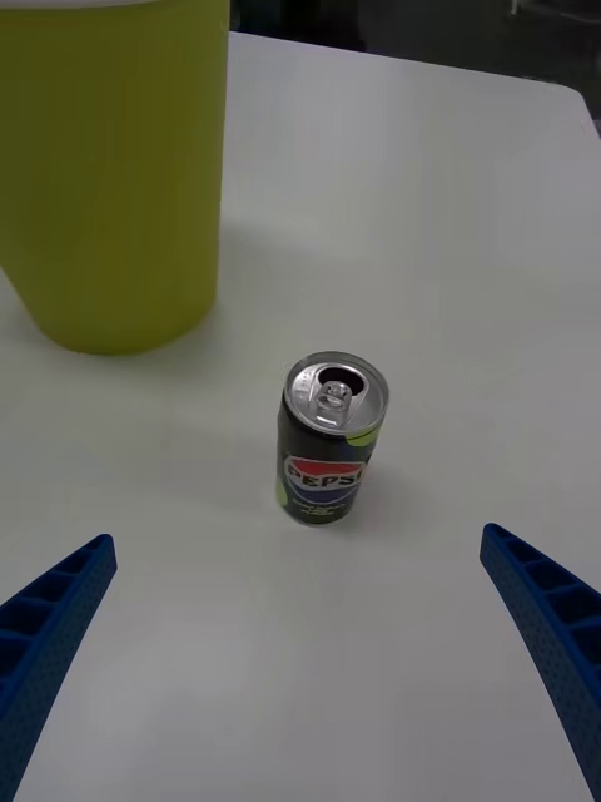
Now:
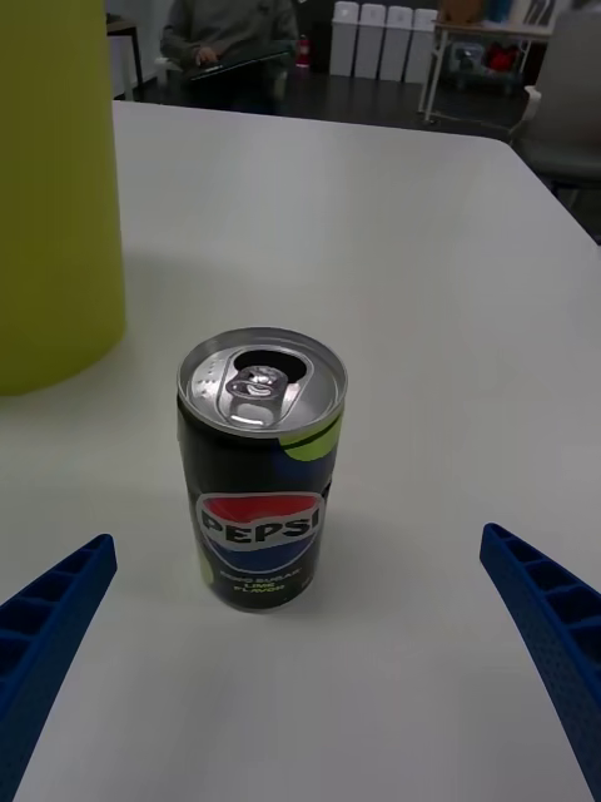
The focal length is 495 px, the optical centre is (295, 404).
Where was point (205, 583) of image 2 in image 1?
[279, 504]
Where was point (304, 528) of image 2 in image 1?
[351, 480]
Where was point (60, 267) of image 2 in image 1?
[179, 258]
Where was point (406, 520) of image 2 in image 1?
[421, 474]
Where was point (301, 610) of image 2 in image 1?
[341, 528]
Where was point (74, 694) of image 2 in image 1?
[199, 563]
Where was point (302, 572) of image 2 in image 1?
[345, 505]
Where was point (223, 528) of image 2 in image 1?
[301, 476]
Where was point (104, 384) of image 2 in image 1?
[202, 343]
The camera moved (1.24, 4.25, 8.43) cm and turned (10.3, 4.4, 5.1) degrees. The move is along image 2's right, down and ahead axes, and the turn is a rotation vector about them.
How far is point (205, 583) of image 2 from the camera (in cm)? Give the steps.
Match in image 1: (279, 504)
Lens distortion: small
Without the rotation = (279, 504) rotated by (-10.3, -4.4, -5.1) degrees = (252, 605)
Disparity in x = 252 - 205 = 47 px
Pixels from centre = 252 - 295 = -43 px
Depth = (focal length * move right - pixels from centre * move ahead) / disparity = (495 * 1.24 - (-43) * 8.43) / 47 = (613.8 - (-362.49)) / 47 = 976.29 / 47 = 20.8 cm
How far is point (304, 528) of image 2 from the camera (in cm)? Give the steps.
Match in image 1: (351, 480)
Lens distortion: small
Without the rotation = (351, 480) rotated by (-10.3, -4.4, -5.1) degrees = (325, 570)
Disparity in y = 570 - 528 = 42 px
Pixels from centre = 570 - 404 = 166 px
Depth = (focal length * move down - pixels from centre * move ahead) / disparity = (495 * 4.25 - 166 * 8.43) / 42 = (2103.75 - 1399.38) / 42 = 704.37 / 42 = 16.8 cm
